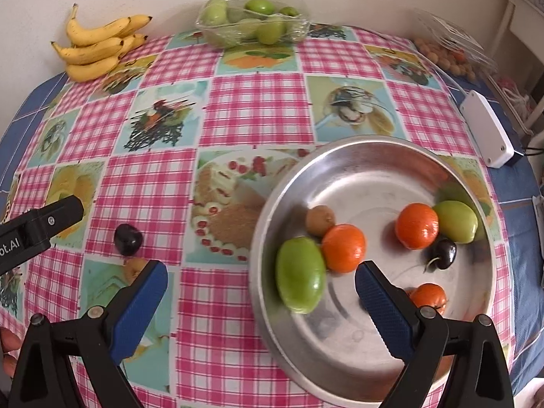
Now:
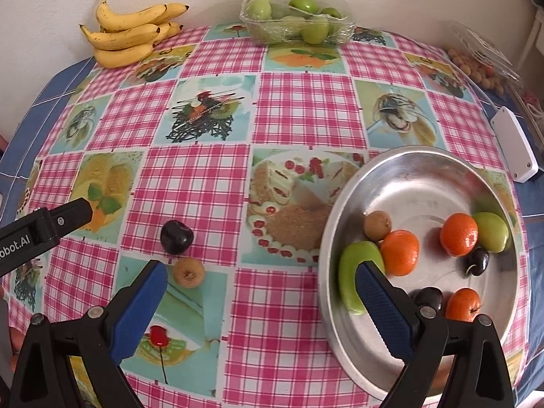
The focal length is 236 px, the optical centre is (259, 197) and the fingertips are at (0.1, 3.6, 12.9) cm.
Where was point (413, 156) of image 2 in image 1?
[360, 147]
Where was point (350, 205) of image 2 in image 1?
[288, 201]
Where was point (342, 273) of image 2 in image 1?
[278, 271]
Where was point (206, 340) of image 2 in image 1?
[157, 337]
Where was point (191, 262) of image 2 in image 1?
[138, 262]
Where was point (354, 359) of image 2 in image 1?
[295, 359]
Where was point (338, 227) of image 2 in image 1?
[272, 224]
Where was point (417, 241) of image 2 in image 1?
[363, 235]
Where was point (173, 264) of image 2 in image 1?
[125, 264]
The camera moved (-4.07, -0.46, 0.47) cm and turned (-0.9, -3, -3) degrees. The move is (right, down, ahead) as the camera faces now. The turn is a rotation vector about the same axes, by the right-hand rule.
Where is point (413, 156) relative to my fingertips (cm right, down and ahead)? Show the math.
In image 1: (360, 147)
Lens distortion: too large to triangulate
Estimated depth: about 18.3 cm
Right of the camera: about 14.3 cm
Down from the camera: about -3.8 cm
Offset = (right, down, depth) - fingertips = (14.3, -3.8, 18.3) - (0.1, 3.6, 12.9) = (14.2, -7.4, 5.4) cm
Would the fingertips close on that exact spot? no
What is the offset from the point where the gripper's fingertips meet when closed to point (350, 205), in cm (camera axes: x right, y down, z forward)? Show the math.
In image 1: (288, 201)
Lens distortion: too large to triangulate
Estimated depth: about 17.6 cm
Right of the camera: about 7.2 cm
Down from the camera: about 0.7 cm
Offset = (right, down, depth) - fingertips = (7.2, 0.7, 17.6) - (0.1, 3.6, 12.9) = (7.1, -2.9, 4.7) cm
Would the fingertips close on that exact spot? no
